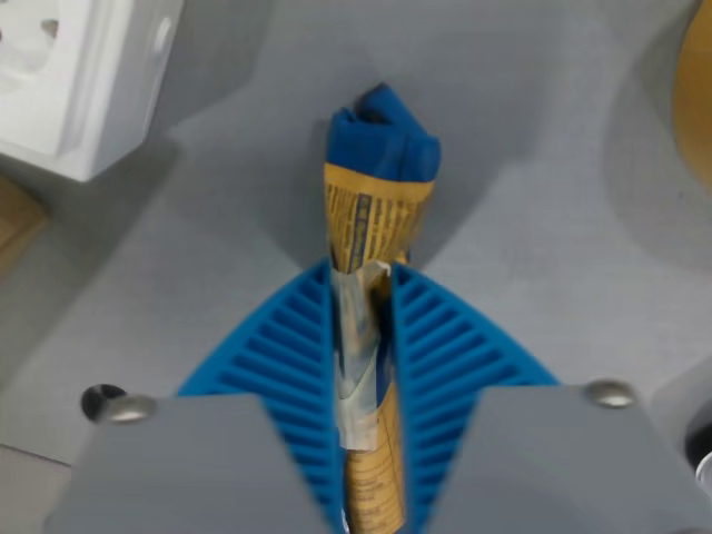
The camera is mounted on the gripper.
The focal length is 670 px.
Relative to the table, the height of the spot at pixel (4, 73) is 4.2cm.
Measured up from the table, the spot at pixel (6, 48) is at 3.6cm.
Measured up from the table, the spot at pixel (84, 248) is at 0.0cm.
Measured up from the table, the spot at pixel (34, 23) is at 3.4cm.
